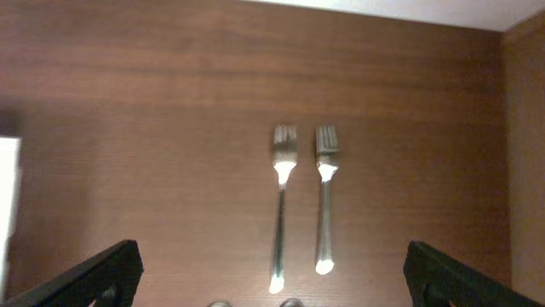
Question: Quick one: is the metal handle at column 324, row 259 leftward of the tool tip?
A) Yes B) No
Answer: B) No

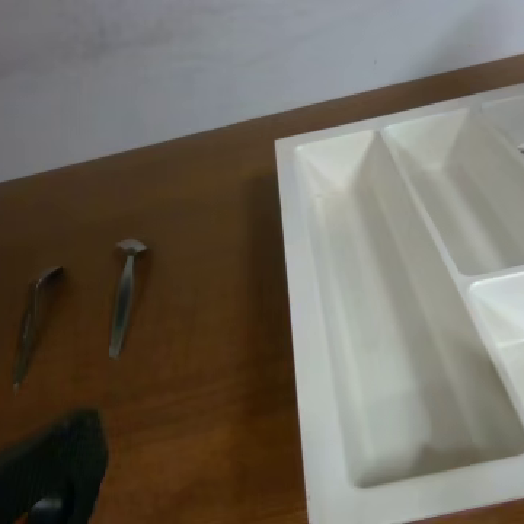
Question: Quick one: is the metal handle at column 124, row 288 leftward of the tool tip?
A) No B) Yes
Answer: B) Yes

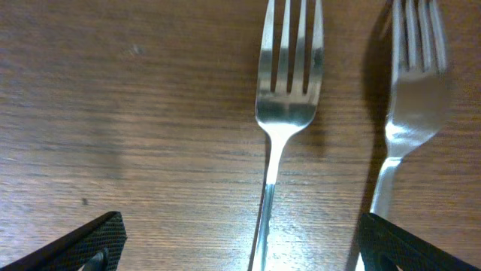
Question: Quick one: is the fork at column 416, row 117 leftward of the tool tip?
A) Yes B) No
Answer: B) No

